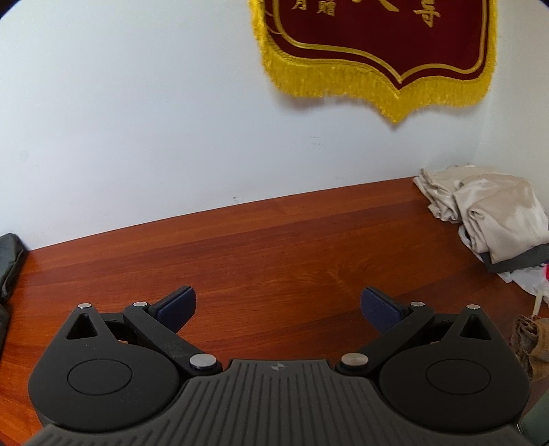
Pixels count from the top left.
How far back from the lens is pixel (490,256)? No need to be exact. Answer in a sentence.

I'd estimate 42 cm.

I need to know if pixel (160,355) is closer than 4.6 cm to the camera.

No.

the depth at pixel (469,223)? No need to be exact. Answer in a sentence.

The depth is 46 cm.

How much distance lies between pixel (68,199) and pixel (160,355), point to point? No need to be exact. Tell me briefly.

Estimated: 72 cm.

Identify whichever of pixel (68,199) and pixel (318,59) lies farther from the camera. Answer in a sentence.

Pixel (68,199) is further.

